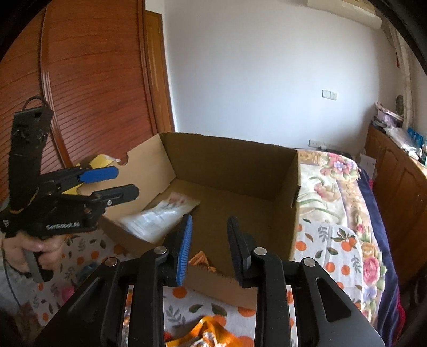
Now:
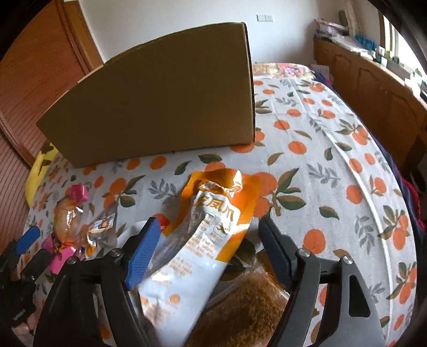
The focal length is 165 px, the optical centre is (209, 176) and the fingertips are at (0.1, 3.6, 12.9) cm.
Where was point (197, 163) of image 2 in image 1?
[208, 310]
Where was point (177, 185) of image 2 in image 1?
[187, 319]
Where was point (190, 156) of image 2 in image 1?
[205, 301]
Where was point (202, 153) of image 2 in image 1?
[214, 303]
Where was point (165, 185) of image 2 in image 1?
[179, 315]
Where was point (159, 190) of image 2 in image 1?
[173, 316]
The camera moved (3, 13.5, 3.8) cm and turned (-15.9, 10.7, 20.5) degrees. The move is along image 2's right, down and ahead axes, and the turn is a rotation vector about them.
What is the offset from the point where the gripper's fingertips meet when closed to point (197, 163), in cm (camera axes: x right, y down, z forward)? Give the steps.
Same point in image 1: (208, 310)
Lens distortion: too large to triangulate
Depth by eye ≈ 17.1 cm
Right of the camera = (x - centre x) * depth / focal length = (197 - 209) * 17.1 / 165 = -1.2 cm
Down from the camera = (y - centre y) * depth / focal length = (163 - 176) * 17.1 / 165 = -1.3 cm
From the fingertips = (right, down, depth) - fingertips = (-1.2, -1.3, 17.1) - (0.1, 3.6, 12.9) = (-1.3, -4.9, 4.2) cm
If I closed now, would that point be between the fingertips? no
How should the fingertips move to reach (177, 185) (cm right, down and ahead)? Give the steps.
Same point in image 1: (187, 319)
Lens distortion: too large to triangulate
Depth by eye ≈ 16.0 cm
Right of the camera = (x - centre x) * depth / focal length = (177 - 209) * 16.0 / 165 = -3.1 cm
Down from the camera = (y - centre y) * depth / focal length = (185 - 176) * 16.0 / 165 = 0.9 cm
From the fingertips = (right, down, depth) - fingertips = (-3.1, 0.9, 16.0) - (0.1, 3.6, 12.9) = (-3.2, -2.7, 3.1) cm
If I closed now, would that point be between the fingertips? no
